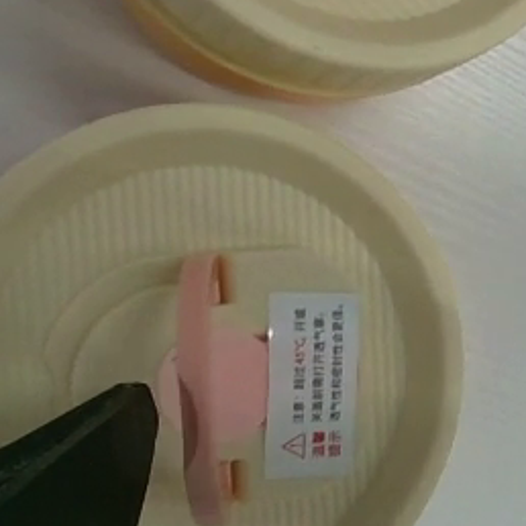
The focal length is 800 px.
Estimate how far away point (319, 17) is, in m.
0.159
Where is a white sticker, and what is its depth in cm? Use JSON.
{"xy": [312, 325], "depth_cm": 17.0}
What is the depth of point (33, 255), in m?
0.150
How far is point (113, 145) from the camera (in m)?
0.151
